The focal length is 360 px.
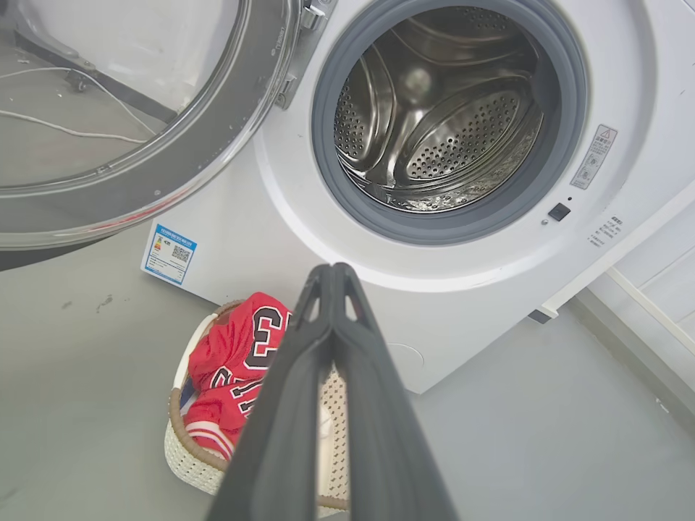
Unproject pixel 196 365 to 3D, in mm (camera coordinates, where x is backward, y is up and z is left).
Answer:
(-413, -122, 176)

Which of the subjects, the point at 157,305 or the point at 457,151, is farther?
the point at 457,151

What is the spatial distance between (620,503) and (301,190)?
1095mm

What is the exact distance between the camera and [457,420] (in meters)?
0.806

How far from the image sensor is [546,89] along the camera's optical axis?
42.4 cm

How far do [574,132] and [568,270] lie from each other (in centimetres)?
20.8

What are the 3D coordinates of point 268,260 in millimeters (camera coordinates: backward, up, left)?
(-578, 1, 129)

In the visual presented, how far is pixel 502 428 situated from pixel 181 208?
850 millimetres

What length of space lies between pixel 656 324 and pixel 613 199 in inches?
61.44

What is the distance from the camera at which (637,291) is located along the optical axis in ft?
5.239

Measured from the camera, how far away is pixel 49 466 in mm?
410

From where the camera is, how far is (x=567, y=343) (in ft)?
4.460

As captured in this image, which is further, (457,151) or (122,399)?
(457,151)

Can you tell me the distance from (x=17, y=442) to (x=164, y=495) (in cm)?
18.6

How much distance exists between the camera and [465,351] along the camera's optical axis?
2.175 feet

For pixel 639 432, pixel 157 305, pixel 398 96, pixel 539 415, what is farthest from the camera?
pixel 639 432

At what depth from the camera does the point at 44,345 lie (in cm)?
49.5

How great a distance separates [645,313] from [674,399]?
14.85 inches

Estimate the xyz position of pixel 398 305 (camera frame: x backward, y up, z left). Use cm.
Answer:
(-60.7, -7.6, -8.5)

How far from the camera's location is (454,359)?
68.1 centimetres

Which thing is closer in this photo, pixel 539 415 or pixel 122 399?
pixel 122 399

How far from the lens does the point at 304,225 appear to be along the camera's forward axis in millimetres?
551

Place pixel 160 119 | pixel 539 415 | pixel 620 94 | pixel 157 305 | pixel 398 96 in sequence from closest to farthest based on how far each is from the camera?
pixel 160 119 → pixel 620 94 → pixel 157 305 → pixel 398 96 → pixel 539 415
